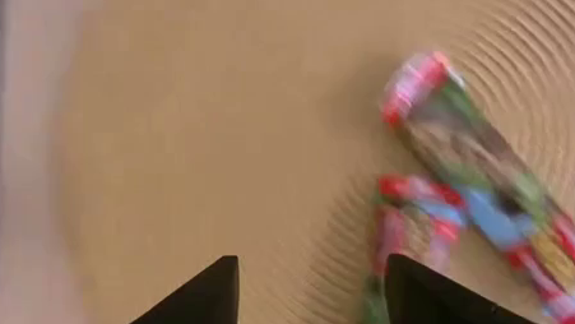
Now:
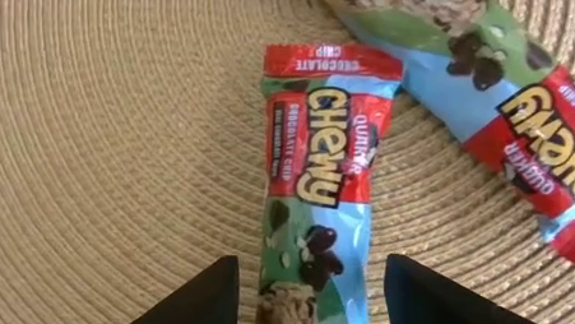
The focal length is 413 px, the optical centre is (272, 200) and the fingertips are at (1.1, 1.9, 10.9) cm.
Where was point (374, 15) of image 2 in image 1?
[447, 168]
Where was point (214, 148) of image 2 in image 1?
[330, 232]
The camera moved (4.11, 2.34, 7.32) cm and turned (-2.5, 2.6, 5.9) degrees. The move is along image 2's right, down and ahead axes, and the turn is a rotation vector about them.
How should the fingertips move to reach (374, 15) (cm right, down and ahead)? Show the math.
In image 1: (447, 168)
Lens distortion: small
Without the rotation = (447, 168) rotated by (2.5, -2.6, -5.9) degrees = (421, 134)
Parallax in y = 134 - 15 = 119 px
Pixels from centre = 134 - 200 = -66 px
Depth = (focal length * move down - pixels from centre * move ahead) / parallax = (413 * 2.34 - (-66) * 7.32) / 119 = (966.42 - (-483.12)) / 119 = 1449.54 / 119 = 12.2 cm
Right of the camera = (x - centre x) * depth / focal length = (374 - 272) * 12.2 / 413 = 3.0 cm
Down from the camera = (y - centre y) * depth / focal length = (15 - 200) * 12.2 / 413 = -5.5 cm
From the fingertips = (right, down, depth) - fingertips = (3.0, -5.5, 12.2) - (1.1, 1.9, 10.9) = (1.9, -7.4, 1.3) cm
Between the fingers? no
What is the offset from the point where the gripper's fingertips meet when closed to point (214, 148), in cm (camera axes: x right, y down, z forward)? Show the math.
In image 1: (330, 232)
Lens distortion: small
Without the rotation = (330, 232) rotated by (2.5, -2.6, -5.9) degrees = (313, 209)
Parallax in x = 313 - 214 = 99 px
Pixels from centre = 313 - 272 = 41 px
Depth = (focal length * move right - pixels from centre * move ahead) / parallax = (413 * 4.11 - 41 * 7.32) / 99 = (1697.43 - 300.12) / 99 = 1397.31 / 99 = 14.1 cm
Right of the camera = (x - centre x) * depth / focal length = (214 - 272) * 14.1 / 413 = -2.0 cm
Down from the camera = (y - centre y) * depth / focal length = (148 - 200) * 14.1 / 413 = -1.8 cm
From the fingertips = (right, down, depth) - fingertips = (-2.0, -1.8, 14.1) - (1.1, 1.9, 10.9) = (-3.1, -3.7, 3.2) cm
Between the fingers? no
